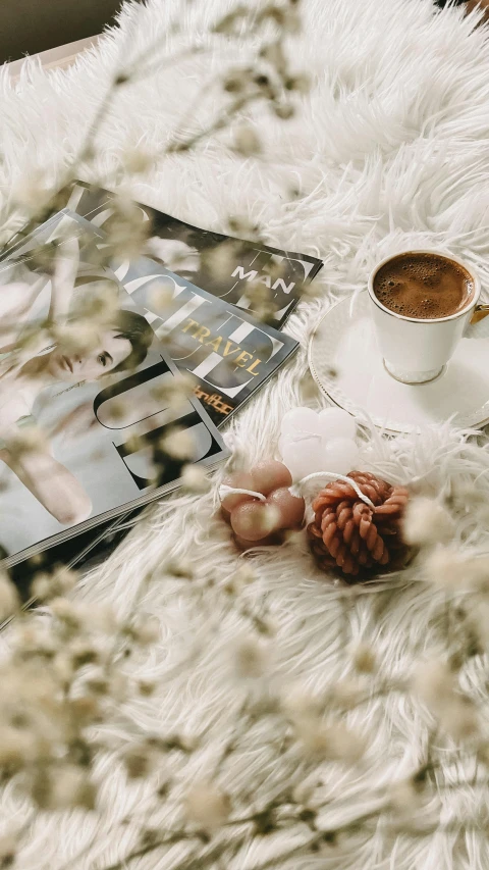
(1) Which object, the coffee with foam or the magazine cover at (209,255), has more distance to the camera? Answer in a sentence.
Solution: In terms of distance to the camera, between the coffee with foam and the magazine cover at (209,255) the larger belongs to the magazine cover.
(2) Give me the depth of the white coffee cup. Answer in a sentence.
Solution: Along the camera's viewing axis, the white coffee cup is 53.0 cm out.
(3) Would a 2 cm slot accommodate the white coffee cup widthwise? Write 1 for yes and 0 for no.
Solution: 0
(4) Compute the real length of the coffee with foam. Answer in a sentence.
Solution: The span of the coffee with foam along its longest direction is 5.7 cm.
